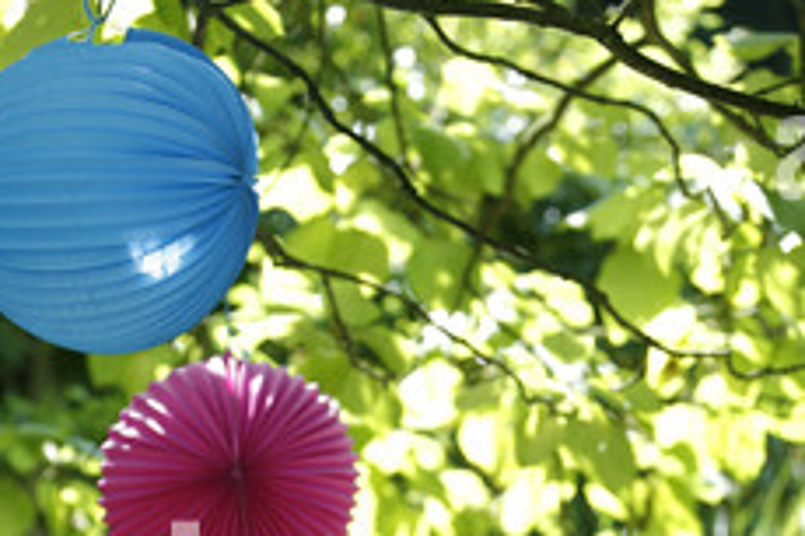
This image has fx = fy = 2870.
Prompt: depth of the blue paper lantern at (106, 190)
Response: 2.36 m

